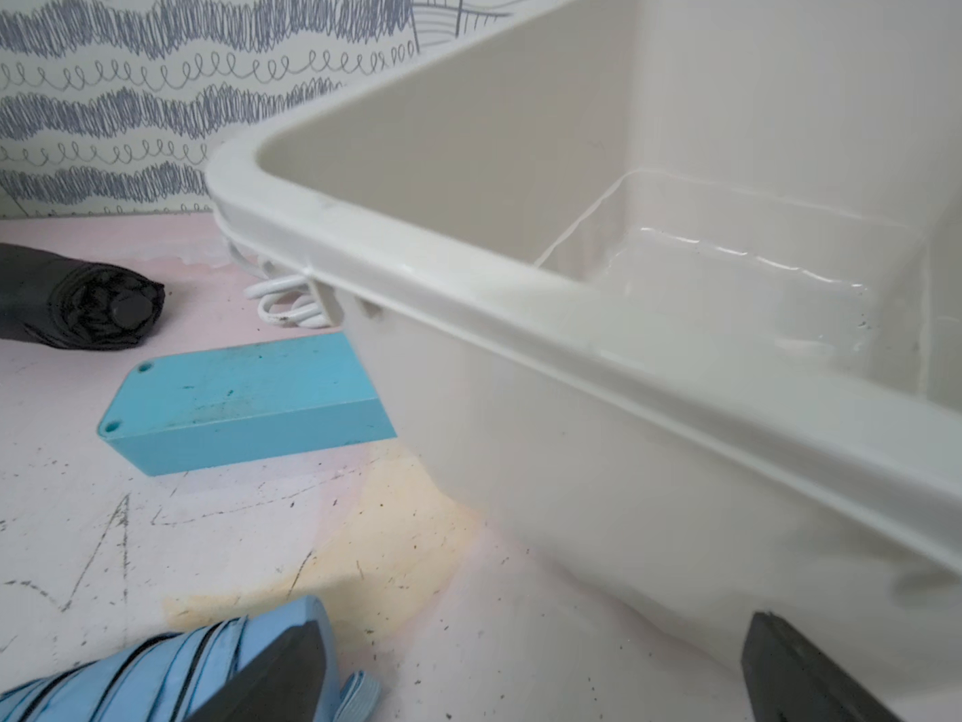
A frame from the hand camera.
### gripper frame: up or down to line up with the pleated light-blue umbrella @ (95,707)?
down

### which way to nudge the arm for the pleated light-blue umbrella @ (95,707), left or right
left

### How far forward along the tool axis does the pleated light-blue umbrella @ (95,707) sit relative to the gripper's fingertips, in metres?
0.016 m

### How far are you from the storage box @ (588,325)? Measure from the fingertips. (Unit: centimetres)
6.6 cm

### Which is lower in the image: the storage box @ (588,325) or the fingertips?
the fingertips

